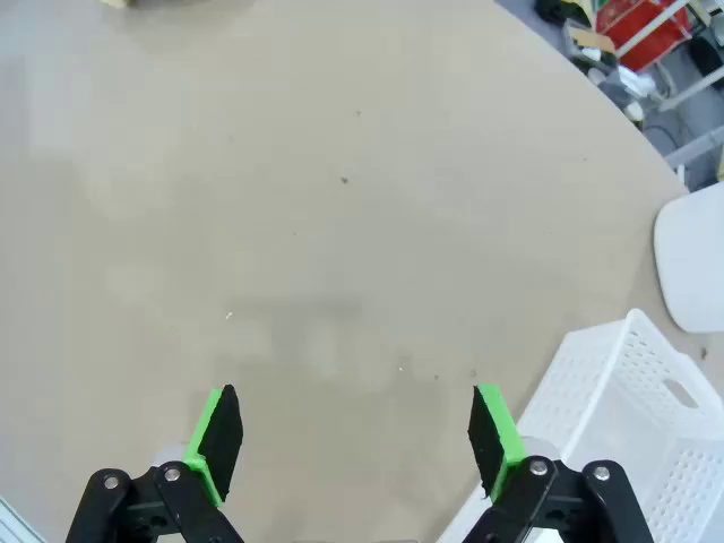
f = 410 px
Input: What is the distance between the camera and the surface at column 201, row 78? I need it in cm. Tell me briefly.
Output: Somewhere near 25.5 cm.
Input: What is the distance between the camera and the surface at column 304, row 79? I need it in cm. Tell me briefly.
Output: Somewhere near 26.9 cm.
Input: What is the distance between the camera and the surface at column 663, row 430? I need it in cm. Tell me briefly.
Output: Somewhere near 28.8 cm.
